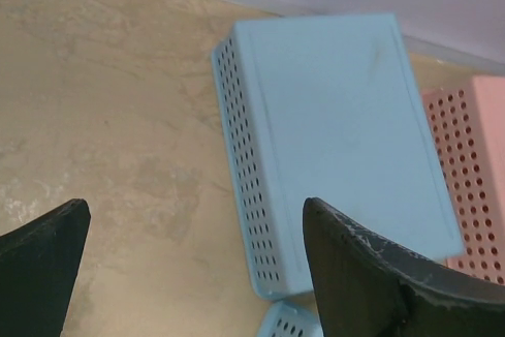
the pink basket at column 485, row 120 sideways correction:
right by 30.5 centimetres
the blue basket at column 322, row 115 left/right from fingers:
right by 11.4 centimetres
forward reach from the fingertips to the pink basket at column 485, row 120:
22.6 centimetres
